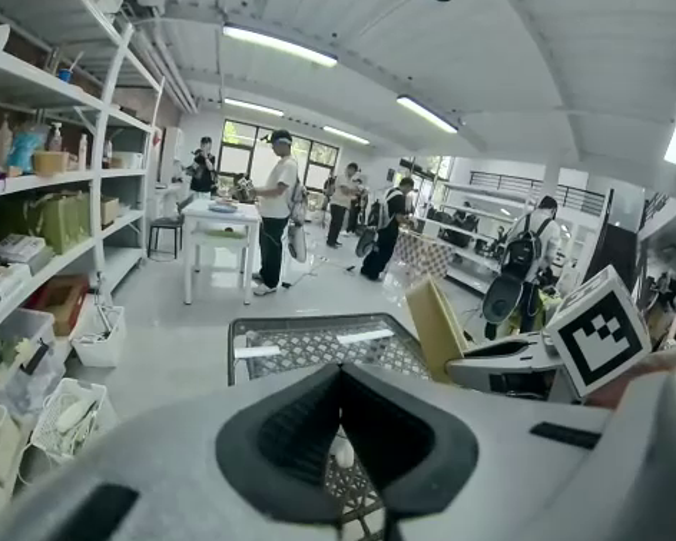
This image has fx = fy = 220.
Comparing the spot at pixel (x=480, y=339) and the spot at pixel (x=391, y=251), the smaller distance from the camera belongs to the spot at pixel (x=480, y=339).
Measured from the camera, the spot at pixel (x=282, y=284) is 2.27 m away.
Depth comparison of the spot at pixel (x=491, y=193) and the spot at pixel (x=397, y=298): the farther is the spot at pixel (x=491, y=193).
